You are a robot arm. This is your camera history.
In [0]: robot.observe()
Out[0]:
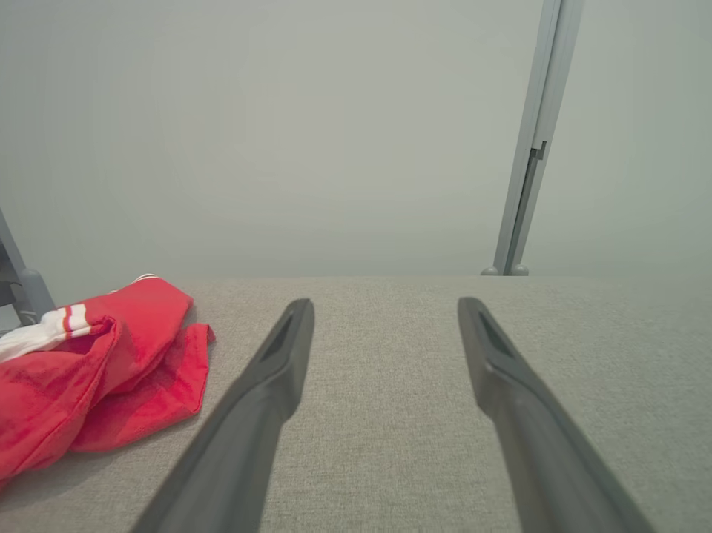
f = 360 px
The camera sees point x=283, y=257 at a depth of 76.8 cm.
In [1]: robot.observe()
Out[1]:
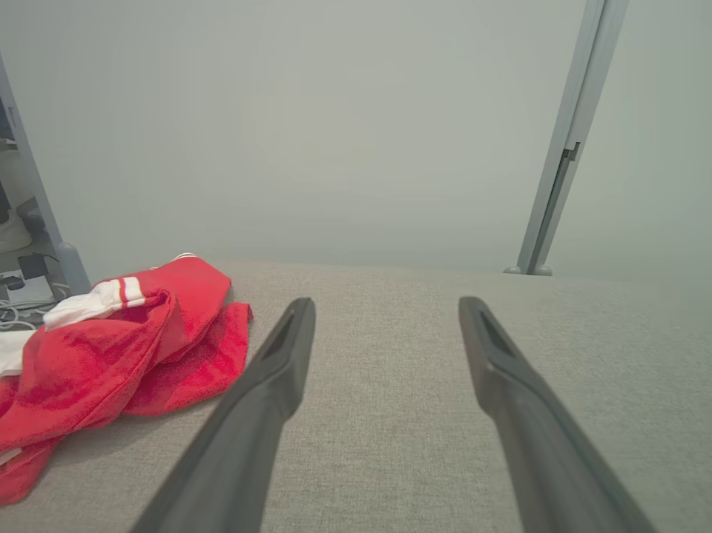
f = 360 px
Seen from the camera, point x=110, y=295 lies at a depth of 27.0 cm.
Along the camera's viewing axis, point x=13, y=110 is 69.0 cm out.
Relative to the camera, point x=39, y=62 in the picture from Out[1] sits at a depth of 65.1 cm.
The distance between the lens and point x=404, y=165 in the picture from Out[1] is 69.2 cm.
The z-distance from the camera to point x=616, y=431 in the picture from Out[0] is 23.5 cm.
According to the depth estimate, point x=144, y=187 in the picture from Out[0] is 70.6 cm from the camera.
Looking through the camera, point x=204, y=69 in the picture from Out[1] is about 64.4 cm away.
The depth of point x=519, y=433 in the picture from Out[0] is 6.5 cm.
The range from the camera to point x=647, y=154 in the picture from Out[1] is 64.9 cm.
